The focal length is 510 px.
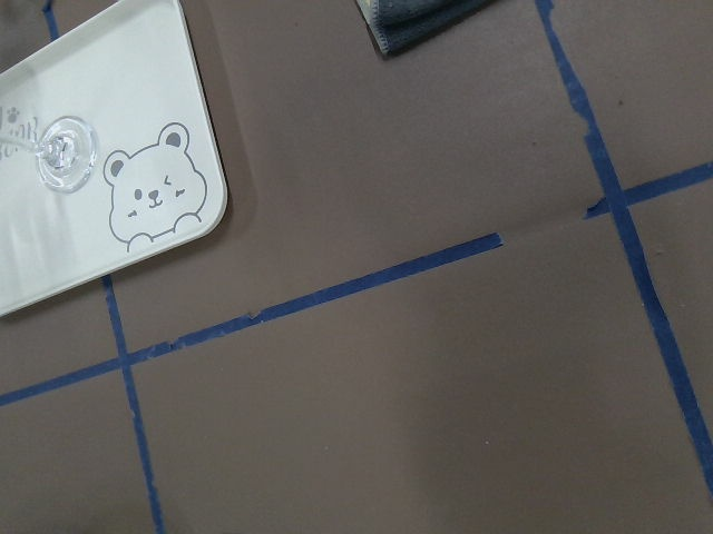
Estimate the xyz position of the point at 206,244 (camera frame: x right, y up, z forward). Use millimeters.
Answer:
(-123, 17, 418)

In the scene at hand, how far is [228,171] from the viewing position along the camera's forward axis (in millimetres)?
414

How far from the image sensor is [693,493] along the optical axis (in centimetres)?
29.6

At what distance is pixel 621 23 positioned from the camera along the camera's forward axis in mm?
320

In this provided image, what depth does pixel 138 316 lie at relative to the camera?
1.438 feet

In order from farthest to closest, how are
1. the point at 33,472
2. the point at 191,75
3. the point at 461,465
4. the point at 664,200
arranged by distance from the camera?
the point at 33,472, the point at 191,75, the point at 461,465, the point at 664,200

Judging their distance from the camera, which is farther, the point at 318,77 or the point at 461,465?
the point at 318,77

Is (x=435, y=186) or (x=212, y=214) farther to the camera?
(x=212, y=214)

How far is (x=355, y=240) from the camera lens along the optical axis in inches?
14.73

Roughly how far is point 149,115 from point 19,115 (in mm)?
159

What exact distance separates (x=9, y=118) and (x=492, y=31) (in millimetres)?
458

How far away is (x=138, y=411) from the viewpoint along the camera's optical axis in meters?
0.434

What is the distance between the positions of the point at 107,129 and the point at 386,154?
10.29 inches

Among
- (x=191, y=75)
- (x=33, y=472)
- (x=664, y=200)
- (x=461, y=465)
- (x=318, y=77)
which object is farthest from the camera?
(x=33, y=472)

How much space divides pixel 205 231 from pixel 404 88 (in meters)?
0.187

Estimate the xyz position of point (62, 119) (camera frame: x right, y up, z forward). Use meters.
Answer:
(-0.272, 0.135, 0.474)

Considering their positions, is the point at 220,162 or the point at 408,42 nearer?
the point at 408,42

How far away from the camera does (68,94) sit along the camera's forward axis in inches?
18.72

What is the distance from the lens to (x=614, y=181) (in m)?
0.317

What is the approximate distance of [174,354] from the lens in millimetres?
424

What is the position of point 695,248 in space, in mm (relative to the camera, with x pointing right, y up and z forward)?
(198, 10, 301)

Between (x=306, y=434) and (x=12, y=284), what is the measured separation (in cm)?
32.7

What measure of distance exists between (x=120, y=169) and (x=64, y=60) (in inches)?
5.13
